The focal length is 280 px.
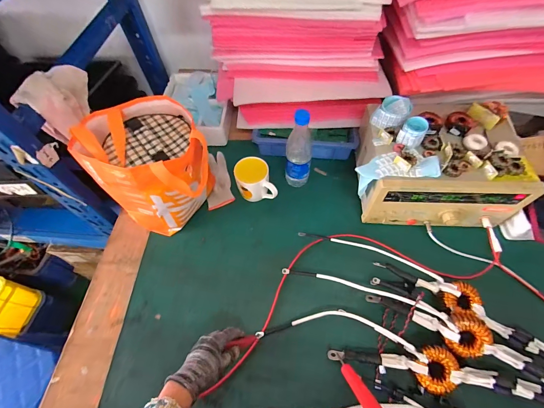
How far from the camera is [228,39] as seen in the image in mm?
678

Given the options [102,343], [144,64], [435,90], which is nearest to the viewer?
[102,343]

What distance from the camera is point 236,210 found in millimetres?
728

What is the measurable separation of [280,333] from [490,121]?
0.648m

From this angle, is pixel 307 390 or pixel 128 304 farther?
pixel 128 304

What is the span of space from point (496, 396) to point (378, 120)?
2.000 ft

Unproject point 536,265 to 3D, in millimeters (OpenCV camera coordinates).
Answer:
(637, 148, 665)

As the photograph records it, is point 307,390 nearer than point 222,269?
Yes

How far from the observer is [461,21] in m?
0.533

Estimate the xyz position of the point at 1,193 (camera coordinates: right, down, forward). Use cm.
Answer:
(-78.2, -3.2, 79.6)

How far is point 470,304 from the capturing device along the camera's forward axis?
0.558 metres

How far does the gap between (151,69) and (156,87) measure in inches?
2.73

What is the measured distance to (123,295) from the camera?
0.623 meters

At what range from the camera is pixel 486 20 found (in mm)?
528

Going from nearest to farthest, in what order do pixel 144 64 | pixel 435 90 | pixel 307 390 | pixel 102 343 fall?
pixel 307 390
pixel 102 343
pixel 435 90
pixel 144 64

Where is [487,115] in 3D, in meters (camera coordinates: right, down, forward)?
(0.473, -0.194, 0.606)

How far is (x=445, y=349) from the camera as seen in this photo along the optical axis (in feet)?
1.657

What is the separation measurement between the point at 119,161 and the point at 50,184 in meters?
0.199

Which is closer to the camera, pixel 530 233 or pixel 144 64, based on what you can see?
pixel 530 233

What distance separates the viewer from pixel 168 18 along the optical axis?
0.934 metres

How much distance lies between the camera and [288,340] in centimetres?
56.3

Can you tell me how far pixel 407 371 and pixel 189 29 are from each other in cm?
118.3

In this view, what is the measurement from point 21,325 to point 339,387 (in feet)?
3.984
